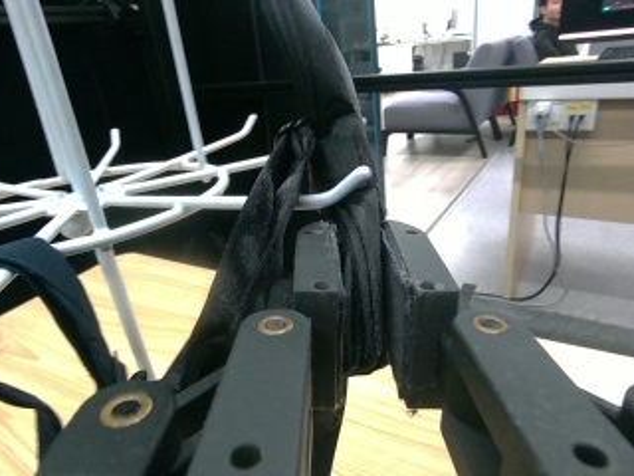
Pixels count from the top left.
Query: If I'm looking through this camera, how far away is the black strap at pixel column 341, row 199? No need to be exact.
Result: roughly 11 cm
